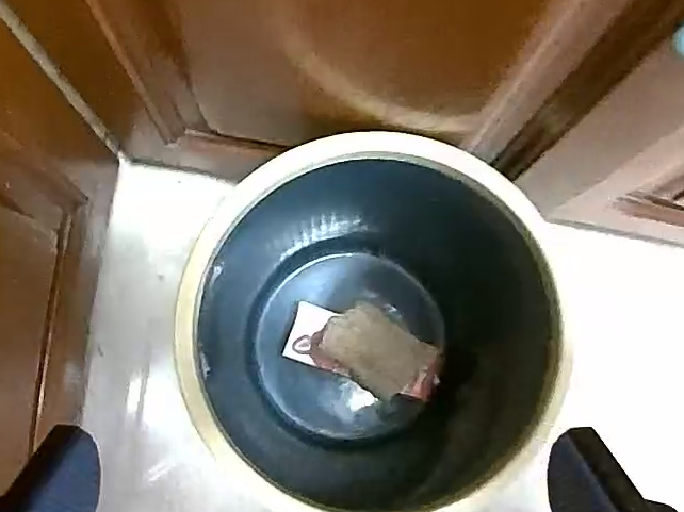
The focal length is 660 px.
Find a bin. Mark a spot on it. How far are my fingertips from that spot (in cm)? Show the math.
Where the fingertips would meet: at (313, 432), depth ~ 13.1 cm
Bin: at (202, 362), depth ~ 38.2 cm
Forward = object depth - fingertip depth = 38.2 - 13.1 = 25.1 cm
Right of the fingertips ~ -6.6 cm
Down from the fingertips ~ 2.5 cm
Distance = sqrt(forward**2 + right**2 + down**2) = sqrt(25.1**2 + (-6.6)**2 + 2.5**2) = 26.1 cm
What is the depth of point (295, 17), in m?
0.296
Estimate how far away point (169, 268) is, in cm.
59.7
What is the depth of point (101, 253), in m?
0.590
